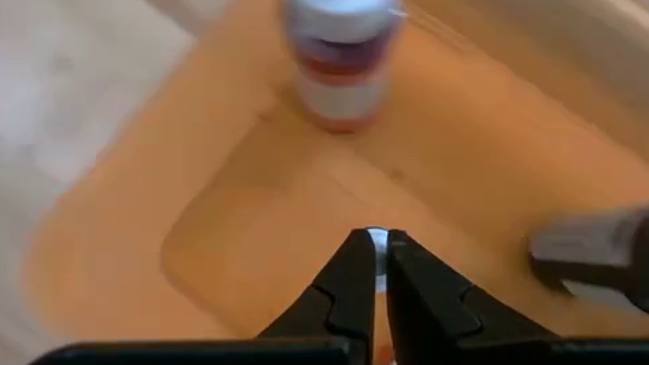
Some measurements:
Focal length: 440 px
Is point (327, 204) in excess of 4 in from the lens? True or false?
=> true
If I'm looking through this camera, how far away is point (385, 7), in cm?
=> Roughly 10.4 cm.
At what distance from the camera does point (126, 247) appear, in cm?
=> Estimated at 19.1 cm.
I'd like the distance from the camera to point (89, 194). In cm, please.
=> Estimated at 19.4 cm.
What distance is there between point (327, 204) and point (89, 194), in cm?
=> Straight line: 10.5 cm.
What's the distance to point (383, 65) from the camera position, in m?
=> Around 0.132 m.
